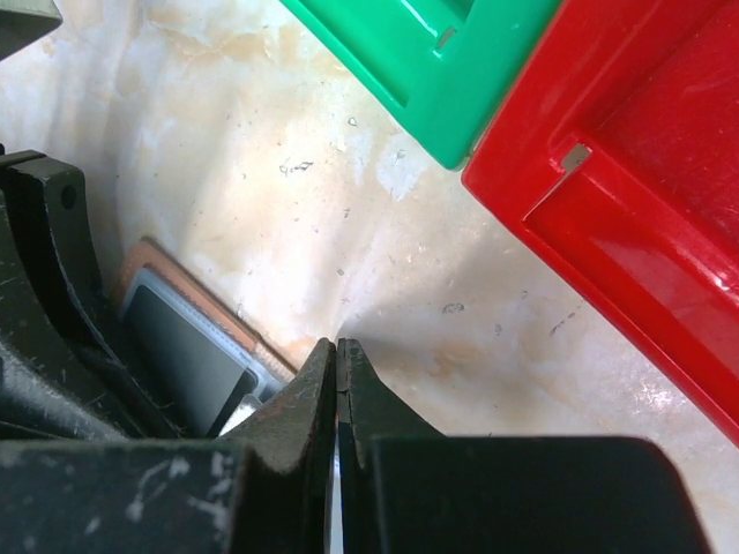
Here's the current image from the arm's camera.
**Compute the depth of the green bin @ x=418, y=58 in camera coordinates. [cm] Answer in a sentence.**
The depth of the green bin @ x=418, y=58 is 9.1 centimeters.

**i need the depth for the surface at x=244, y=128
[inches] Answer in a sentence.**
From the viewpoint of this photo, the surface at x=244, y=128 is 6.1 inches away.

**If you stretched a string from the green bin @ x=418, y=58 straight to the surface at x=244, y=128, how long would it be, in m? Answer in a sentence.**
distance from the green bin @ x=418, y=58 to the surface at x=244, y=128 is roughly 0.081 meters

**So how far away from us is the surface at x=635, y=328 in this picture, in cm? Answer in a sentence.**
The depth of the surface at x=635, y=328 is 9.2 centimeters.

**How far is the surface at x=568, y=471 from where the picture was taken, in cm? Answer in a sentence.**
The distance from the camera to the surface at x=568, y=471 is 3.3 centimeters.

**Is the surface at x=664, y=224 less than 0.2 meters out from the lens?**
Yes.

